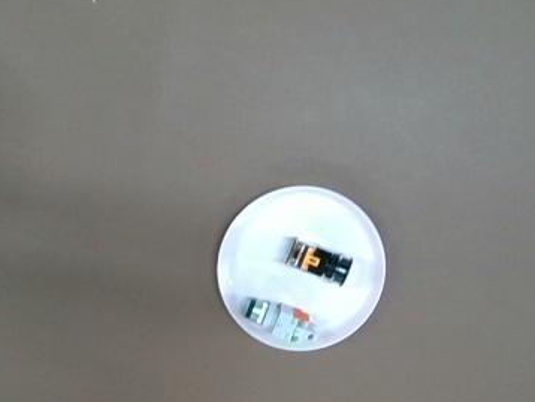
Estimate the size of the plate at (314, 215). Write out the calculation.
Real span: about 18.5 cm
Edge pixels: (217, 268), (384, 268)
Span in the image = 384 - 217 = 167 px
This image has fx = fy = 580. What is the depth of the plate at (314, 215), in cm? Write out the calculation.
Depth = focal length * real span / span in the image = 580 * 18.5 / 167 = 64.3 cm
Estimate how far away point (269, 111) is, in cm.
61.8
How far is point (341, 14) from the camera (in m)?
0.595
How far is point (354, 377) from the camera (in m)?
0.682
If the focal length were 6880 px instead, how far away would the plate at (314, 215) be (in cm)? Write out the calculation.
Depth = focal length * real span / span in the image = 6880 * 18.5 / 167 = 762.2 cm
